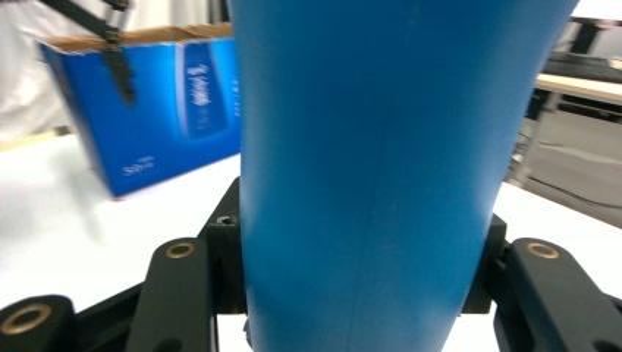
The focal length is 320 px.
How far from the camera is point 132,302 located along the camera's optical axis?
6.7 cm

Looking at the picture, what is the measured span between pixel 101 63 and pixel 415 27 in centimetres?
35.5

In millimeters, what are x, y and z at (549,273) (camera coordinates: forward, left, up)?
(62, -47, -19)

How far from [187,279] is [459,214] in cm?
5.2

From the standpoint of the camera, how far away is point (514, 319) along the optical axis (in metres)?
0.068

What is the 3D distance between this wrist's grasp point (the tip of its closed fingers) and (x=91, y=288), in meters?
0.269

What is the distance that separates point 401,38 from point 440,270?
44 mm

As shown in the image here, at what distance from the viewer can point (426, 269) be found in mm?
60

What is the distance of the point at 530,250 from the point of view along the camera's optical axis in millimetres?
70

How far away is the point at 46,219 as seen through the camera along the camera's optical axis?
34.2cm

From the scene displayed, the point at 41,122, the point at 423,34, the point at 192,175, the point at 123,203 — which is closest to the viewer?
the point at 423,34

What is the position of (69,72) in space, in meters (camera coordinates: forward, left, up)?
(0.298, 0.227, 0.097)

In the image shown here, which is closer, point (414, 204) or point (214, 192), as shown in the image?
point (414, 204)

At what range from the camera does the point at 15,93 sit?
3.723 ft

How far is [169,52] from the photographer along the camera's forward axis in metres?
0.345

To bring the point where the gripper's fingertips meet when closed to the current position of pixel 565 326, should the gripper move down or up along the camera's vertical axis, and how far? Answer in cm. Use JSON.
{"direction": "down", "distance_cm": 1.7}

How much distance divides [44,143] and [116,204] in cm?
23.7

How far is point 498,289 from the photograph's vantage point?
7.4 cm

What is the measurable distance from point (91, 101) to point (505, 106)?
1.213 feet

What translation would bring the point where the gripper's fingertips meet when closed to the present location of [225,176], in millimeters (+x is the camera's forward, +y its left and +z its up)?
(310, 122, 5)

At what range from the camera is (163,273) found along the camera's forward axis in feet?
0.207

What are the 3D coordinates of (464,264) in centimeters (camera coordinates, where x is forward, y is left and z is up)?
(6.6, -3.2, -1.8)

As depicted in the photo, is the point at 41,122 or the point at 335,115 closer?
the point at 335,115

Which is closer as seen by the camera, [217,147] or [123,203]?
[123,203]

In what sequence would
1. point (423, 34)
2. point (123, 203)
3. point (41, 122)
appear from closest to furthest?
point (423, 34) < point (123, 203) < point (41, 122)

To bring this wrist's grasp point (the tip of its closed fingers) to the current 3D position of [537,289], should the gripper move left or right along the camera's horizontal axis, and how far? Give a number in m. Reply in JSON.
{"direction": "right", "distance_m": 0.033}

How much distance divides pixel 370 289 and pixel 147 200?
37.4 centimetres
